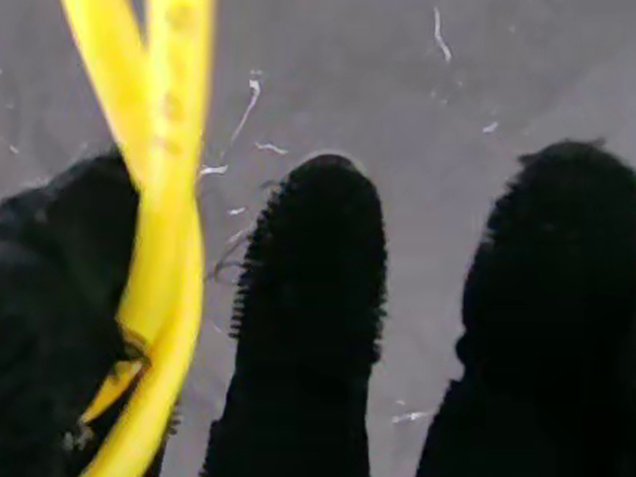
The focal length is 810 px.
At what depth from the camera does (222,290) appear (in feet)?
1.857

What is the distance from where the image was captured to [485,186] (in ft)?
1.649

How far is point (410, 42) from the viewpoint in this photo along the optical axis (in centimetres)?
50.4

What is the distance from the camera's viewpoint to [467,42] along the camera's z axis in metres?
0.495

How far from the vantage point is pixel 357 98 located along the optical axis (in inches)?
20.42

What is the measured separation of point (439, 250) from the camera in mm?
515

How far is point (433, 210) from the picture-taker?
513mm

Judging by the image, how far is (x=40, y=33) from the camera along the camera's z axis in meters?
0.598

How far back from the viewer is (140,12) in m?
0.561
